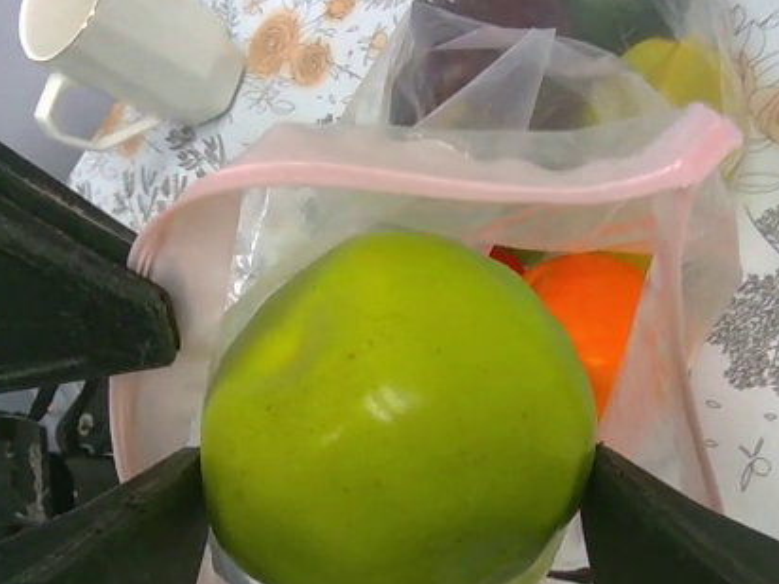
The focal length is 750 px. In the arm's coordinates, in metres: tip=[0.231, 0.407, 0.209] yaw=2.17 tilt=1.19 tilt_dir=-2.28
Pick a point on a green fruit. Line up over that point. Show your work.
Green fruit: pixel (398, 422)
Spot straight below the gripper: (394, 464)
Gap right in the image: about 0.023 m
Gap up in the image: about 0.002 m
Image right, in the arm's axes = (cos(yaw), sin(yaw)) = (cos(2.17), sin(2.17)) = (-0.564, 0.826)
Image up, in the arm's axes = (-sin(yaw), cos(yaw)) = (-0.826, -0.564)
Move = gap right * image right + gap up * image up = 0.023 * (-0.564, 0.826) + 0.002 * (-0.826, -0.564) = (-0.015, 0.018) m
Goal = tip + move = (0.231, 0.407) + (-0.015, 0.018) = (0.216, 0.425) m
Distance to move = sqrt((-0.015)^2 + 0.018^2) = 0.023 m
Lined up before the move (within 0.02 m)? 0.023 >= 0.02, so no
